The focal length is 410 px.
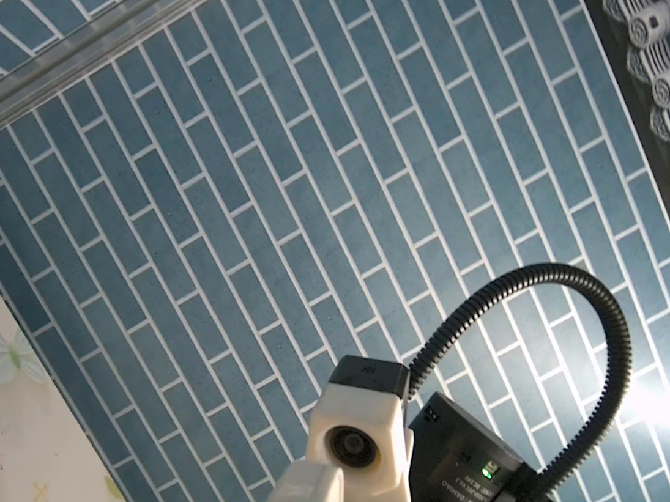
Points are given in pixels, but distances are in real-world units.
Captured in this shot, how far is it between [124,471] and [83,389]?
13.0 centimetres

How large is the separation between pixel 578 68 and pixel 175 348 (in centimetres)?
64.7

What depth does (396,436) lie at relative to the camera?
0.125 metres

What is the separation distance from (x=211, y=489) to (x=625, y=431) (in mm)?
628

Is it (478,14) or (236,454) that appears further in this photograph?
(478,14)

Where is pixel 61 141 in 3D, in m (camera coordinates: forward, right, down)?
(0.518, -0.369, -0.136)

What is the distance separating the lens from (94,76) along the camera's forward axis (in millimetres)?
525

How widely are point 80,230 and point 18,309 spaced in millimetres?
139

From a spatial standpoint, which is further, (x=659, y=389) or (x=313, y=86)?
(x=659, y=389)

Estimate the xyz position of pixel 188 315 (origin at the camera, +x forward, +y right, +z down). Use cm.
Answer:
(55.0, -21.1, 8.8)

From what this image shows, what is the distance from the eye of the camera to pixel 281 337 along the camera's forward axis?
22.57 inches

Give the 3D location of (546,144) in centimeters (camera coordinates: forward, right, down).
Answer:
(62.9, 27.5, -12.6)

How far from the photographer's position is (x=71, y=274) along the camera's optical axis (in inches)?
20.55

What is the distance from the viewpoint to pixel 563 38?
2.063ft

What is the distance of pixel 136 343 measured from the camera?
538 millimetres

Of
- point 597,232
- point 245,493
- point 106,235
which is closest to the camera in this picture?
point 106,235

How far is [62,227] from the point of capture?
51.9 cm

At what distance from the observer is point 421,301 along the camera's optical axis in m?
0.605

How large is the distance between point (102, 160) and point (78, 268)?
0.142 meters

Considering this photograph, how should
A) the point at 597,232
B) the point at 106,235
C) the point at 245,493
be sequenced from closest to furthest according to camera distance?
the point at 106,235 < the point at 245,493 < the point at 597,232

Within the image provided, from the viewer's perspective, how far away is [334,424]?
127 mm

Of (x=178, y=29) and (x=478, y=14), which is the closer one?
(x=178, y=29)

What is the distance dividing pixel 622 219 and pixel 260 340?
52.8cm
